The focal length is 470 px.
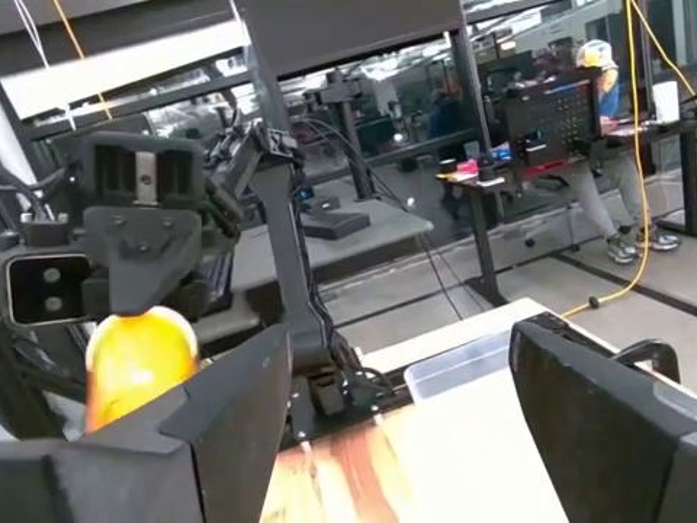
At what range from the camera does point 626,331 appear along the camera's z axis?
2.122 m

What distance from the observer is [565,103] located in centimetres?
214.4

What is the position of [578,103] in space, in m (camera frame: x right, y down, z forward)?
(1.082, -0.740, 2.164)

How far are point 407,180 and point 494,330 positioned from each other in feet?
9.721

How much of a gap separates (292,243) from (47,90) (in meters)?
3.331

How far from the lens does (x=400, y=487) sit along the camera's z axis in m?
0.525

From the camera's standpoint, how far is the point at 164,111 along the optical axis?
3.288 meters

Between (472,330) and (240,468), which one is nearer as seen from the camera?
(240,468)

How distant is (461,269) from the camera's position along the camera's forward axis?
3.374 meters

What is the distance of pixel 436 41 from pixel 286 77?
46.00 inches

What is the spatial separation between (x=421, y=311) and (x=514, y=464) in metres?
2.445

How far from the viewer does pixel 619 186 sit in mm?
2949

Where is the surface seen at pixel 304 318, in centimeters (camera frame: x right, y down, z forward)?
(-5.8, 7.6, 63.0)

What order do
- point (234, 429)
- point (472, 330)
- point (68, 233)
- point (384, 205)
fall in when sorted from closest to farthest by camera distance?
point (234, 429) < point (68, 233) < point (472, 330) < point (384, 205)

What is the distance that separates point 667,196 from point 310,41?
2.799 m

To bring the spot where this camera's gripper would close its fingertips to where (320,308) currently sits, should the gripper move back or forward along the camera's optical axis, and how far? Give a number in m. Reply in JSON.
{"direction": "forward", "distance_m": 0.539}

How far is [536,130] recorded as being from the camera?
7.050ft

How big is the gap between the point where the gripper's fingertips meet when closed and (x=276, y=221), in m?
0.550

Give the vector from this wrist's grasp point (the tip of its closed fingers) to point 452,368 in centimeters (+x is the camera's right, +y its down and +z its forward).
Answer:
(13.3, 13.2, 54.8)

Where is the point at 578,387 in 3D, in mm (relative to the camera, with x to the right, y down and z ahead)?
(38, 21, 76)

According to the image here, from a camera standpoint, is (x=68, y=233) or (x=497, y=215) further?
(x=497, y=215)

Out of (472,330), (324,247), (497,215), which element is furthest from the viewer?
(497,215)

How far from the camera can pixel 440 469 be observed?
0.532 metres

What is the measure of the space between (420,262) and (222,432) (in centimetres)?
371.7

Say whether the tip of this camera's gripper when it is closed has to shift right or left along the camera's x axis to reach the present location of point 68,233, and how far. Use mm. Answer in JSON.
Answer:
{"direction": "left", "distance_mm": 188}

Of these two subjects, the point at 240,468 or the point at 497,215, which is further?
the point at 497,215

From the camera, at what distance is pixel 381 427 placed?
2.070ft
